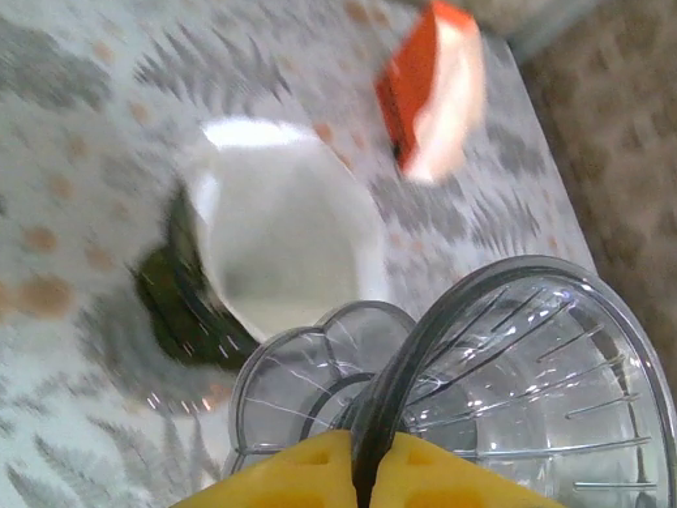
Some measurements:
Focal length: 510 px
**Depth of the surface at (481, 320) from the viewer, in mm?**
130 mm

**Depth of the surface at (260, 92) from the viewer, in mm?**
503 mm

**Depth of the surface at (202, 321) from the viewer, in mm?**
276 mm

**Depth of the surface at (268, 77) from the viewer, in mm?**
516 mm

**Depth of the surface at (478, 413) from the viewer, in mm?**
147 mm

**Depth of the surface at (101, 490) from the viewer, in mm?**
306 mm

